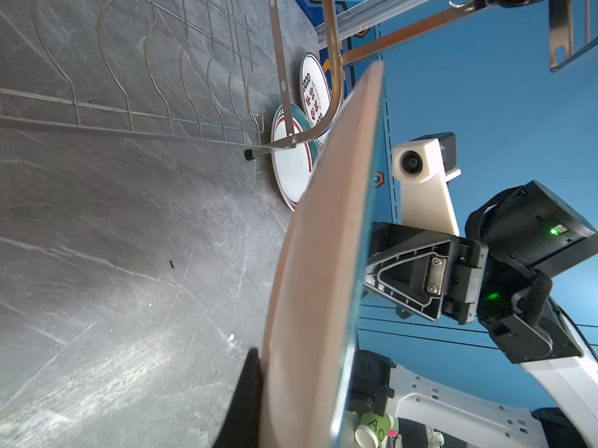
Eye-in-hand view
Can you see whether the red-and-teal-ringed plate near (288,171) or pixel (27,331) is farther from the camera?
1: the red-and-teal-ringed plate near (288,171)
2: pixel (27,331)
Answer: 1
Please compute the straight-line distance between the red-and-teal-ringed plate near (288,171) and pixel (98,55).
1: 68.4cm
2: 32.0cm
Answer: 2
i need the depth for pixel (113,411)
1: 5.5cm
2: 2.9cm
3: 19.3cm
4: 10.3cm
Answer: 3
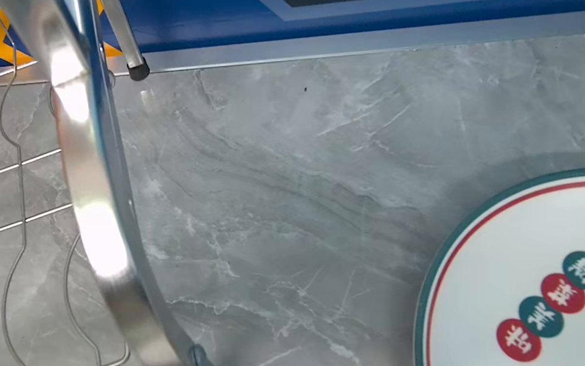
Can you see whether pixel (433,57) or pixel (143,214) is farther from the camera?
1: pixel (433,57)
2: pixel (143,214)
Answer: 1
Please compute the straight-line distance between pixel (494,199) and pixel (219,226).
1: 6.8cm
2: 14.6cm
3: 31.4cm
4: 3.1cm
Answer: 2
i need the depth for pixel (187,261)
1: 10.5cm
2: 24.0cm
3: 15.9cm
Answer: 2
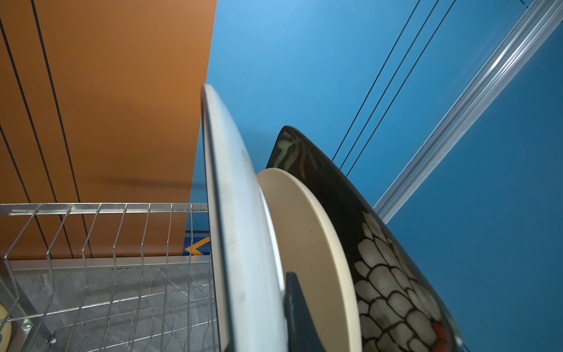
Can you see whether the black square floral plate near (351,207) or pixel (198,122) is farther from the camera?
1: pixel (198,122)
2: the black square floral plate near (351,207)
Answer: 1
Please compute the straight-line distance between the black square floral plate near (351,207) and pixel (105,294).
1: 54.9cm
2: 86.6cm
Answer: 1
i need the depth for pixel (103,168)
1: 37.1cm
2: 68.5cm
3: 20.0cm
Answer: 1
